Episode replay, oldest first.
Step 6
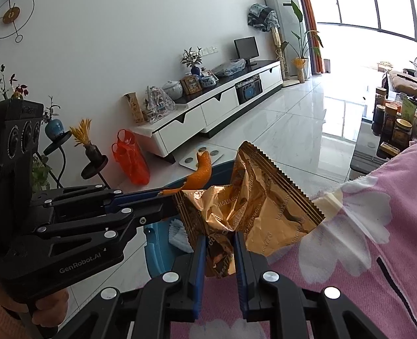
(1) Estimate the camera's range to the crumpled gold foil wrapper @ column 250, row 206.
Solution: Roughly 0.13 m
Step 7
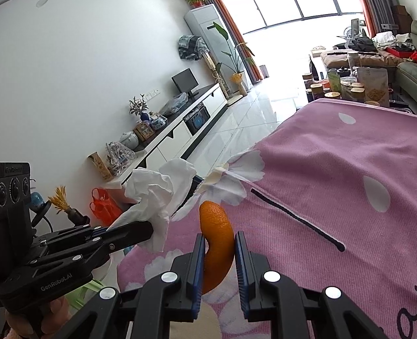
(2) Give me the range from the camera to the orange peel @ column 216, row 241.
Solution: Roughly 0.11 m
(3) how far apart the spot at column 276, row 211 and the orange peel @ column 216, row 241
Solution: Roughly 0.10 m
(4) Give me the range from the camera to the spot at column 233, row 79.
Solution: Roughly 2.99 m
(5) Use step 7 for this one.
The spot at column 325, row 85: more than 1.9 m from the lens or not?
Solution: No
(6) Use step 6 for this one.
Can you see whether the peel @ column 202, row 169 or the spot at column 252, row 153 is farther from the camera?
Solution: The peel @ column 202, row 169
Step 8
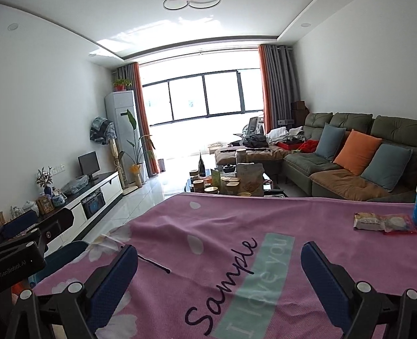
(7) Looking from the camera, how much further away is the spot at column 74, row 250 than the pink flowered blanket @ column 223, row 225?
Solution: Roughly 0.08 m
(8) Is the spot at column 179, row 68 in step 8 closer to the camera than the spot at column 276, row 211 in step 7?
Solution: No
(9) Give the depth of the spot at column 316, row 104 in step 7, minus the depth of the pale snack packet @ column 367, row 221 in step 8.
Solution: 0.07 m
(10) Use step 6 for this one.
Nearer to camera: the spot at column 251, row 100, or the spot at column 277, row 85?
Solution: The spot at column 251, row 100
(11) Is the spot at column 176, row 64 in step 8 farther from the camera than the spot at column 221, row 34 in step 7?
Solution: Yes
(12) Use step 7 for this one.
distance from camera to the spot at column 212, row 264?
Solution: Roughly 0.11 m
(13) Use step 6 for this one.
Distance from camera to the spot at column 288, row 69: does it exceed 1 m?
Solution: Yes
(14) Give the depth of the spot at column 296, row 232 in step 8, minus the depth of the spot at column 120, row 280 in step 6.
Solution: -0.66 m
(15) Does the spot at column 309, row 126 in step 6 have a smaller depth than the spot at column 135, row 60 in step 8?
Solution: Yes
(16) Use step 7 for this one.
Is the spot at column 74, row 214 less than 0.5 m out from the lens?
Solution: No
